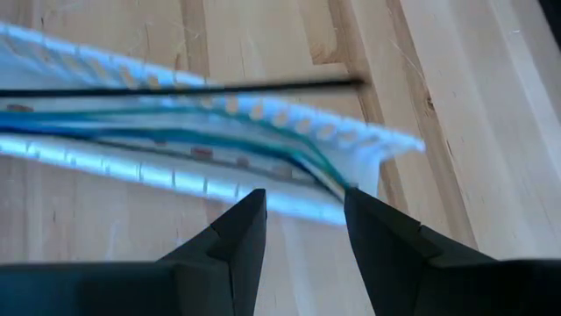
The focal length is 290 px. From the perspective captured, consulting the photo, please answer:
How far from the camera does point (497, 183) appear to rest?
20.7 centimetres

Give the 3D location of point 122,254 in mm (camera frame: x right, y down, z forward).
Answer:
(-88, 54, 158)

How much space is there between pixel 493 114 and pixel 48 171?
310mm

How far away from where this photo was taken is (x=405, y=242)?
65mm

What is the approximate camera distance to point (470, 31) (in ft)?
0.772

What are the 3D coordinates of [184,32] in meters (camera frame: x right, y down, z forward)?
(-0.065, -0.087, 0.194)

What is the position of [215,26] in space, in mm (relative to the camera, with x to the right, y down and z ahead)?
(-45, -93, 199)

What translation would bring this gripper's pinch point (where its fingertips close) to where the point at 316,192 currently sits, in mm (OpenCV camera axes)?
(13, 2, 68)

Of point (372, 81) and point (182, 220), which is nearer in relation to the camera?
point (182, 220)

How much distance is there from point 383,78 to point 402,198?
0.090 m

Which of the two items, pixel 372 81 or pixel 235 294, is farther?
pixel 372 81

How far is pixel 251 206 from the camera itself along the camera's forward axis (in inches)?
3.41

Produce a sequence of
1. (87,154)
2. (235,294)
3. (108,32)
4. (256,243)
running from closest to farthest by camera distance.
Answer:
(235,294) → (256,243) → (87,154) → (108,32)

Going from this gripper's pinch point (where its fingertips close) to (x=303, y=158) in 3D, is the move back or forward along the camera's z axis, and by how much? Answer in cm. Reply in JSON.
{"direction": "forward", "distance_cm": 7.1}

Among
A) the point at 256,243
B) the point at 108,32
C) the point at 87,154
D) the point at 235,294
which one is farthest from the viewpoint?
the point at 108,32

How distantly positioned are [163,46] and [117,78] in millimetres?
37

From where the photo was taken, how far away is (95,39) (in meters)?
0.184

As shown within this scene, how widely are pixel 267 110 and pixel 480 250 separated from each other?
0.175 metres

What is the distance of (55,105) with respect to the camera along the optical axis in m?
0.171

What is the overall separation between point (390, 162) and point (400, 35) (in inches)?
4.14

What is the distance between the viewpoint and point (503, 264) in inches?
1.65

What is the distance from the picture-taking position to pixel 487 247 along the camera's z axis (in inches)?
7.66

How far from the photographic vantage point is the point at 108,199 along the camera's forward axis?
16.4 cm

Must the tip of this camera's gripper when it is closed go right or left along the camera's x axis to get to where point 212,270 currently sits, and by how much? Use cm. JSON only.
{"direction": "left", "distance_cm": 2.1}

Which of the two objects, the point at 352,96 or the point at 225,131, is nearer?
the point at 225,131

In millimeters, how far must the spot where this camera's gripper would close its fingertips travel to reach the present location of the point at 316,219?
75

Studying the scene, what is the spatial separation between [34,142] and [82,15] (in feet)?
0.294
